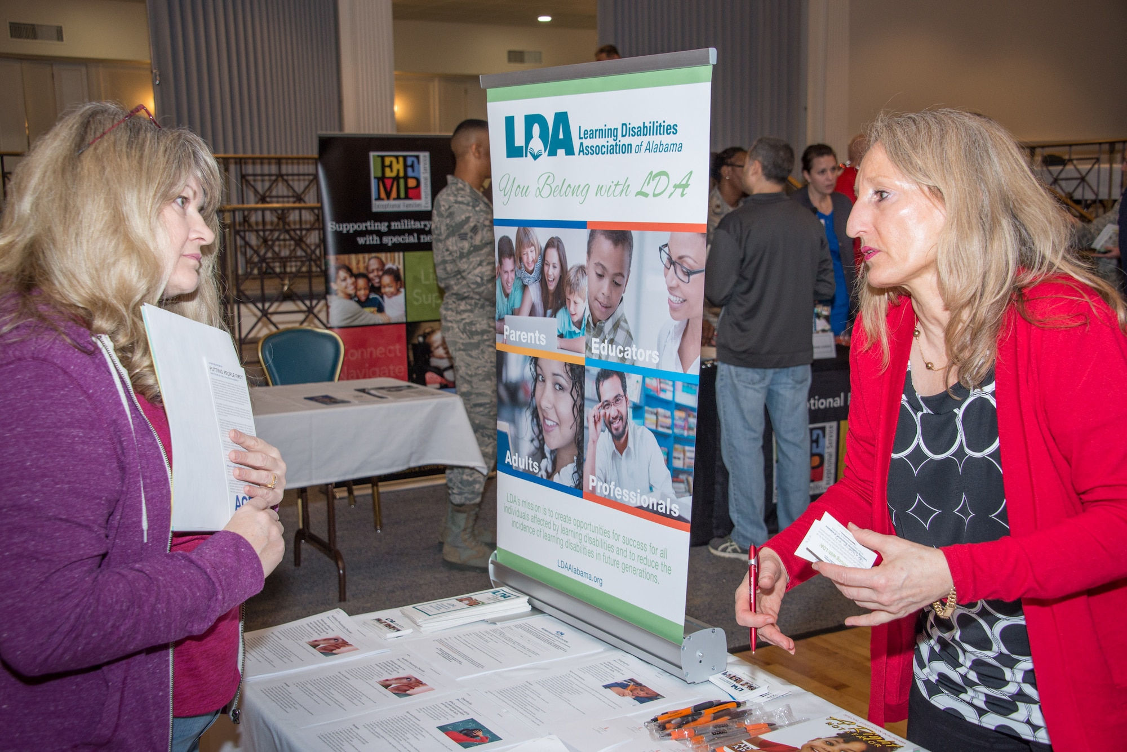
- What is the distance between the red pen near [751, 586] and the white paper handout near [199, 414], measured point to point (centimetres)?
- Approximately 74.3 centimetres.
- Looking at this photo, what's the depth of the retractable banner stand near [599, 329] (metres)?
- Approximately 1.953 metres.
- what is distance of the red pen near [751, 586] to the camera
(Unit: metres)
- Approximately 1.664 metres.
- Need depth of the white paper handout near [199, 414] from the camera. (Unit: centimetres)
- Approximately 151.8 centimetres.
